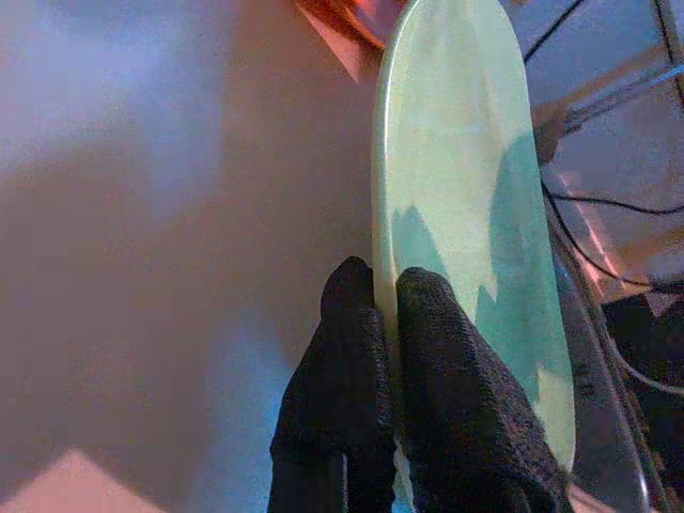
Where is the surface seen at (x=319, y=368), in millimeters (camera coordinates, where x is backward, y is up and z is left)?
(-66, -17, 4)

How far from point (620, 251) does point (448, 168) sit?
0.626 m

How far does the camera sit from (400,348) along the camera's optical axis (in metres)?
0.076

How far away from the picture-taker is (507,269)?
0.204 metres

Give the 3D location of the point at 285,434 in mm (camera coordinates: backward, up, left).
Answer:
(-61, -25, 8)

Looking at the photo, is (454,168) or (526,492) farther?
(454,168)

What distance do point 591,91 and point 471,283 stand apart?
0.444 m

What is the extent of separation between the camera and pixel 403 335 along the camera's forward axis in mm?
75

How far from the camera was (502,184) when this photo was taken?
0.210 meters

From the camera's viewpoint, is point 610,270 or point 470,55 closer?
point 470,55

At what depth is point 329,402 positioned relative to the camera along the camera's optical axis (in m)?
0.061

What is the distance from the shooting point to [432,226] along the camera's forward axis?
0.161m

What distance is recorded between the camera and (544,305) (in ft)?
0.703

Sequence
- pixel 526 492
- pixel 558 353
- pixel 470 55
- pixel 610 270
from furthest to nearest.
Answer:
1. pixel 610 270
2. pixel 558 353
3. pixel 470 55
4. pixel 526 492

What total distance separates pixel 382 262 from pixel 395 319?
0.035 feet

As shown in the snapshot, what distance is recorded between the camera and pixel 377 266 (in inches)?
3.17

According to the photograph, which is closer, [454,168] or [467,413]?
[467,413]

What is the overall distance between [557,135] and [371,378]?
0.507 metres

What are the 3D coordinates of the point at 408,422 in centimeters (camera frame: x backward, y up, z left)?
(-6.8, -2.6, -1.0)

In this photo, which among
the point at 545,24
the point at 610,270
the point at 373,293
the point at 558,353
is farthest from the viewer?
the point at 610,270

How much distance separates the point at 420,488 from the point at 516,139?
19.3cm

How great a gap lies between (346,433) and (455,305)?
3.0 centimetres

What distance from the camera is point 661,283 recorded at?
1.963 ft
